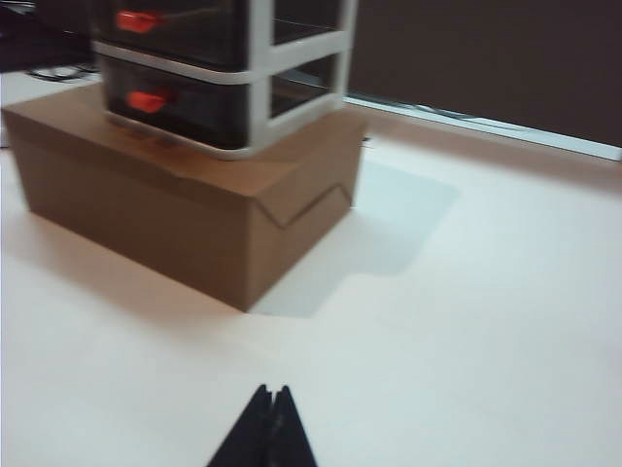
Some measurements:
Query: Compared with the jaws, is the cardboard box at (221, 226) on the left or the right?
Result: left
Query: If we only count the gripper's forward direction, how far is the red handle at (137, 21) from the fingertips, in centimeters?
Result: 22.9
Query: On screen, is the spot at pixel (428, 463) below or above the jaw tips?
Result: below
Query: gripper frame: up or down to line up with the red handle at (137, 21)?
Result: up
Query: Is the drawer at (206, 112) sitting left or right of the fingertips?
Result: left
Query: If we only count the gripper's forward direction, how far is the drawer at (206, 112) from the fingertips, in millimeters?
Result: 215
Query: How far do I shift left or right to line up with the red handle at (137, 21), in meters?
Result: left: 0.103
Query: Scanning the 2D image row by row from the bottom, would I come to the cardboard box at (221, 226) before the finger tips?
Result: no
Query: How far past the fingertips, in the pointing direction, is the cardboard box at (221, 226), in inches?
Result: 6.7
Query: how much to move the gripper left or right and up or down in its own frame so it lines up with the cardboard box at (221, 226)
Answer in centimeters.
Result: left: 5.4, down: 5.8
